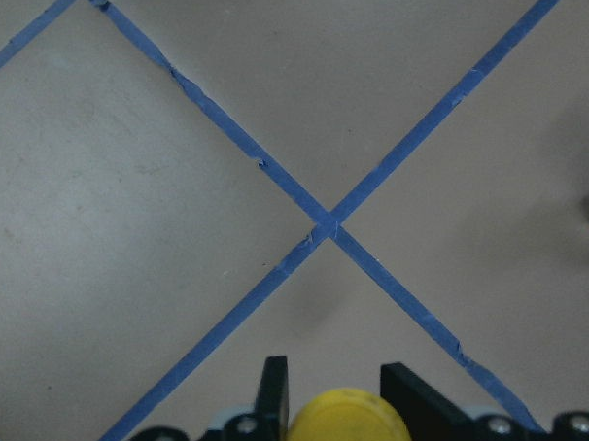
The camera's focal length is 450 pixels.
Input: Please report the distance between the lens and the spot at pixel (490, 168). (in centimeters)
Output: 27.6 cm
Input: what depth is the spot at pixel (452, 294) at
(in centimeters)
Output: 26.8 cm
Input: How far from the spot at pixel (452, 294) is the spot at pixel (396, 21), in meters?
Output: 0.178 m
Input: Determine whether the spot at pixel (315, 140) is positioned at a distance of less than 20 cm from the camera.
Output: no
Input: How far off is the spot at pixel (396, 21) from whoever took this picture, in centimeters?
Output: 29.3 cm
